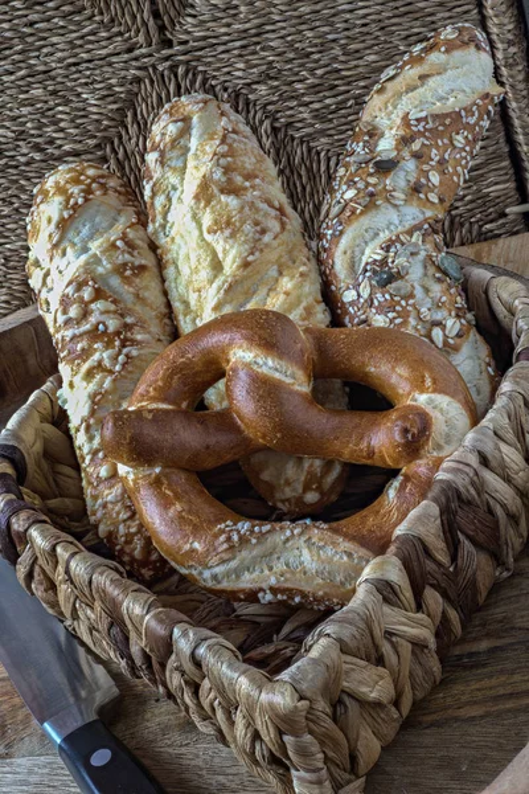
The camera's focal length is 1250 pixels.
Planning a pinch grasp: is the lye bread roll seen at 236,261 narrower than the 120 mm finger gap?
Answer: Yep.
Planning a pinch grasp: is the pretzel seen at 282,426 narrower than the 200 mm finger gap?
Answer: Yep.
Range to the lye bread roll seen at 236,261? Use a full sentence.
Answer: From the viewpoint of this photo, the lye bread roll seen at 236,261 is 544 mm away.
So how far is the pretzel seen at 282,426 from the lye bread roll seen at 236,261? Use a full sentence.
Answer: Between the pretzel seen at 282,426 and the lye bread roll seen at 236,261, the distance is 97 mm.
